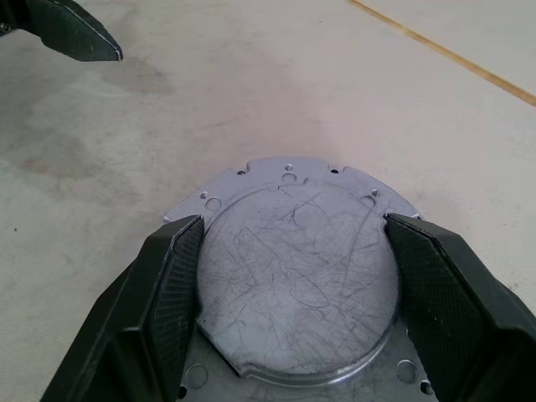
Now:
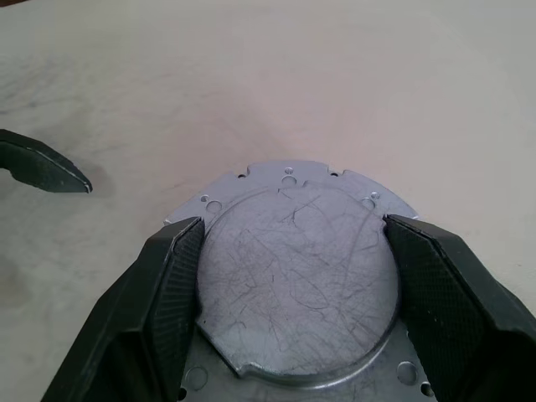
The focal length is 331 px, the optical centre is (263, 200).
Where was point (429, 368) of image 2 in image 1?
on the gripper
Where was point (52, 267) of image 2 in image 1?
[84, 183]
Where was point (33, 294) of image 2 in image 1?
[66, 207]
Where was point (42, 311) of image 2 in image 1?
[74, 226]
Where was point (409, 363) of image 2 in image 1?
on the gripper
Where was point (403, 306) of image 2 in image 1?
on the gripper
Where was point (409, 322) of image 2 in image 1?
on the gripper
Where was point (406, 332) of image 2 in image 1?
on the gripper
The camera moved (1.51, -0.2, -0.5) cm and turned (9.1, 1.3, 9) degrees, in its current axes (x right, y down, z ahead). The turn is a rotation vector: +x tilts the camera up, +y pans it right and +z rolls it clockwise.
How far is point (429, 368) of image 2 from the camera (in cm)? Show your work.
In image 1: it moves with the camera, so can't triangulate
Depth by eye ≈ 7.1 cm
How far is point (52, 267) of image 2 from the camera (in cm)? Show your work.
In image 1: (84, 183)
Lens distortion: small
Corrected for the turn = (84, 183) rotated by (-9.1, -1.3, -9) degrees = (76, 265)
Parallax in x = 76 - 52 = 24 px
Pixels from centre = 76 - 263 = -187 px
Depth = (focal length × move right - pixels from centre × move ahead) / parallax = (331 × 1.51 - (-187) × (-0.5)) / 24 = (499.81 - 93.5) / 24 = 406.31 / 24 = 16.9 cm
